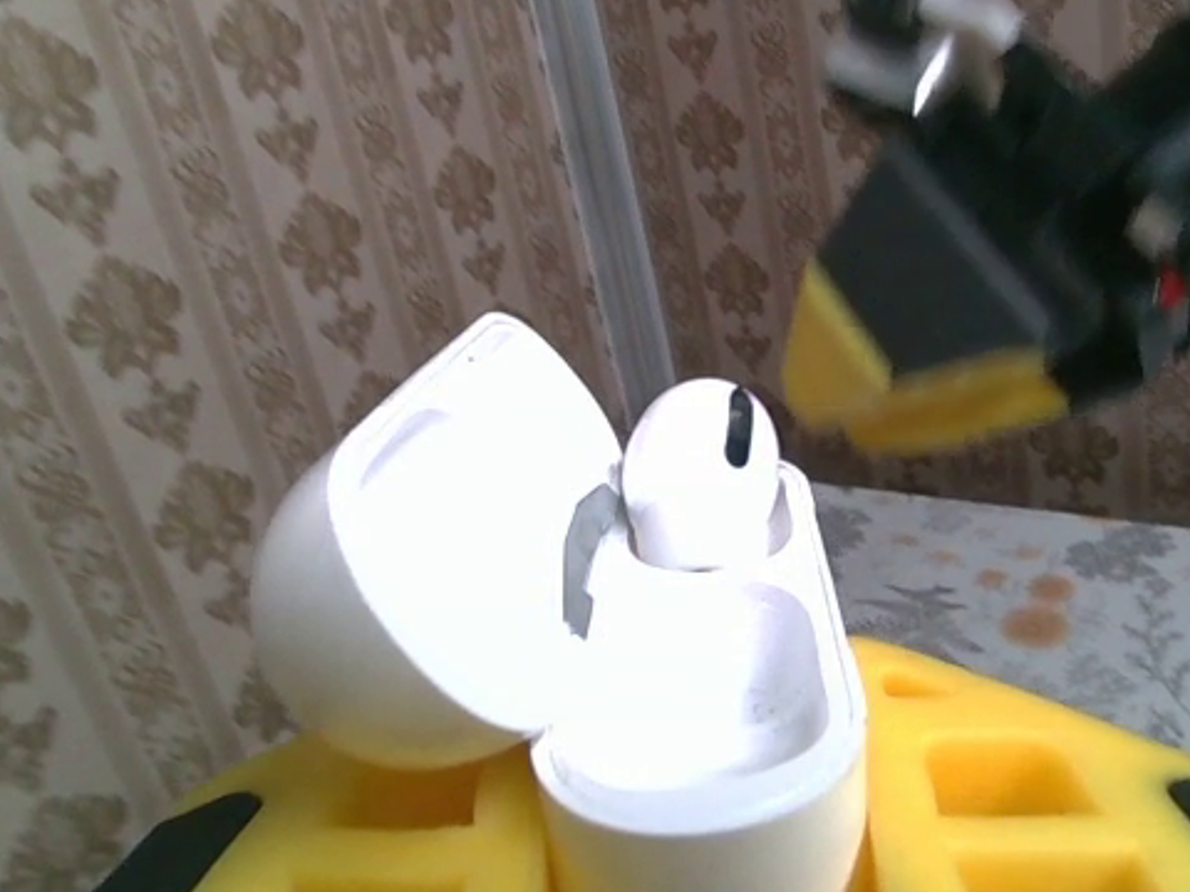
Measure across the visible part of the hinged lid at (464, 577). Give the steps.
Physical size: about 2.1 cm
Edge pixels: (337, 447), (567, 684)
Apparent size = sqrt((567 - 337)^2 + (684 - 447)^2) = 330 px
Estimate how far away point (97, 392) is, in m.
0.554
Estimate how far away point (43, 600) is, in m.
0.533
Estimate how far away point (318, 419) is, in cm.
67.5
